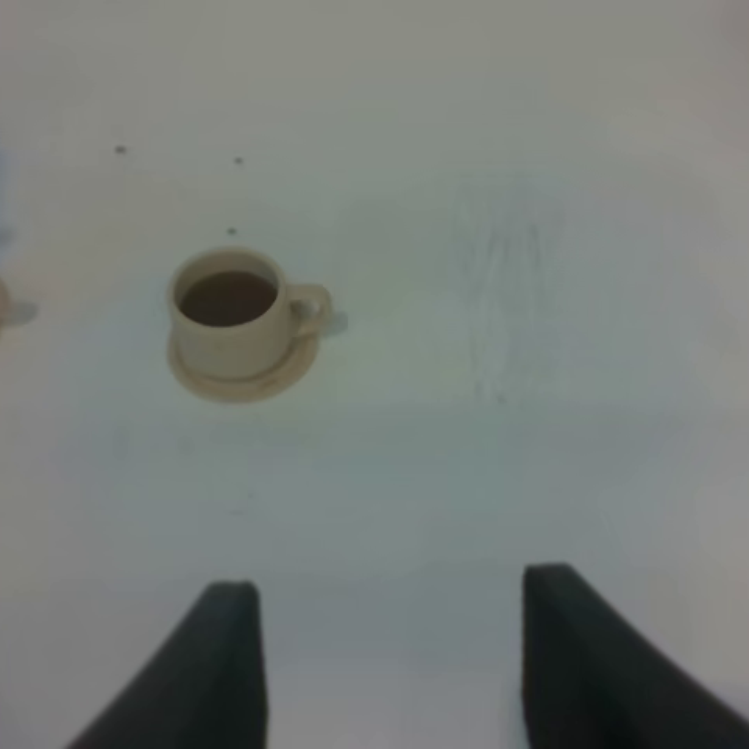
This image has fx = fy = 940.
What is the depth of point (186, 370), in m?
0.469
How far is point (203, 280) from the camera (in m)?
0.447
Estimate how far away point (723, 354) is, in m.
0.464
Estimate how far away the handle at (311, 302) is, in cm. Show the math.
Physical size ≈ 2.5 cm
Endpoints: (308, 284), (316, 332)
Size in the image = √((316 − 308)² + (332 − 284)²) = 49 px
Distance = focal length × physical size / size in the image = 940 × 2.5 / 49 = 48.0 cm
